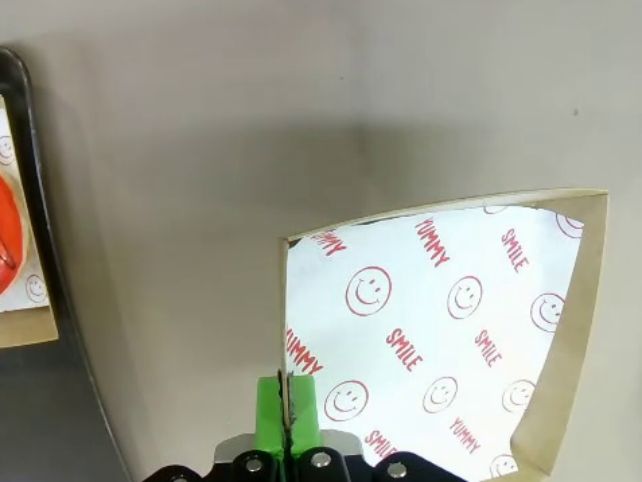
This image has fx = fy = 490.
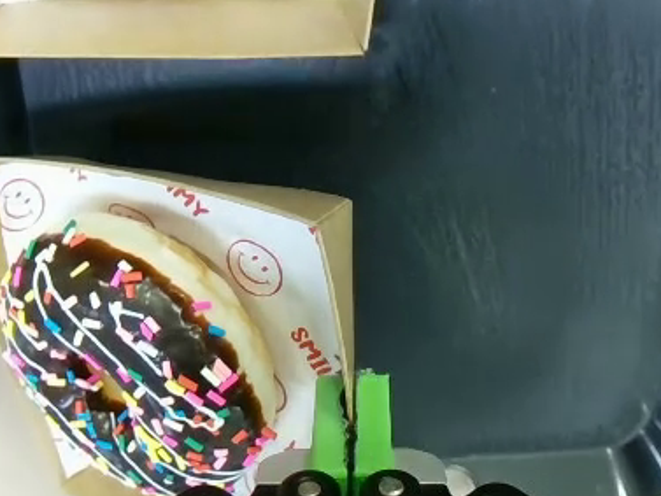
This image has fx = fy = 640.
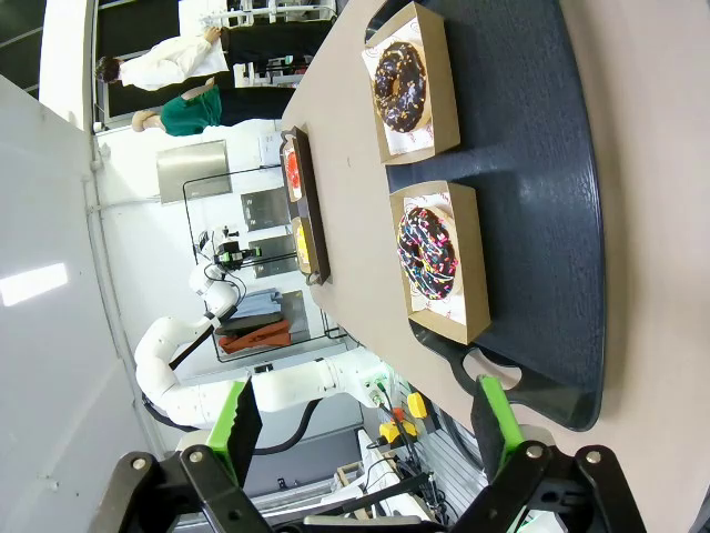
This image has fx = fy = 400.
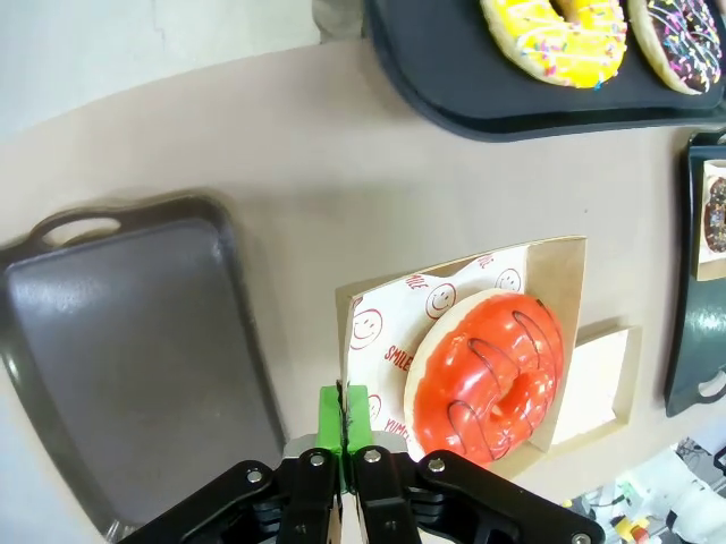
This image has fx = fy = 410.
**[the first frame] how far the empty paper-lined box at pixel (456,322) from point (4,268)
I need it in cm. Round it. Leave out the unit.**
24

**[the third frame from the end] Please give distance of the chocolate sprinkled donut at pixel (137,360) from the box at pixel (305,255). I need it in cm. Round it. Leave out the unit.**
5

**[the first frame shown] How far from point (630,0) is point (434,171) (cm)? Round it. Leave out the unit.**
21

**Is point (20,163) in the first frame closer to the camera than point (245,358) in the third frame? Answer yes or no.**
yes

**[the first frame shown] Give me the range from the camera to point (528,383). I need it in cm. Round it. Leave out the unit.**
19

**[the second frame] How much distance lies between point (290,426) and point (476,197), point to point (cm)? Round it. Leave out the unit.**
10

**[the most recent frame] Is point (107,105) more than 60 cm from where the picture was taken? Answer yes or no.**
no

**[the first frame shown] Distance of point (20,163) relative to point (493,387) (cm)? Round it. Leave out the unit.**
27

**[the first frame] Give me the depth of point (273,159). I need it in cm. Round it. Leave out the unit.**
28

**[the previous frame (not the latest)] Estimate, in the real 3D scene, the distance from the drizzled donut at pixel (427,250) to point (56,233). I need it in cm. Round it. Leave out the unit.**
347

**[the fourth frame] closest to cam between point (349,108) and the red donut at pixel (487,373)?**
red donut at pixel (487,373)

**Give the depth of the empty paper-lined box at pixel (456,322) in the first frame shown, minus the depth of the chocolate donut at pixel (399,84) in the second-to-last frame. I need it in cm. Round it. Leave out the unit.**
-18

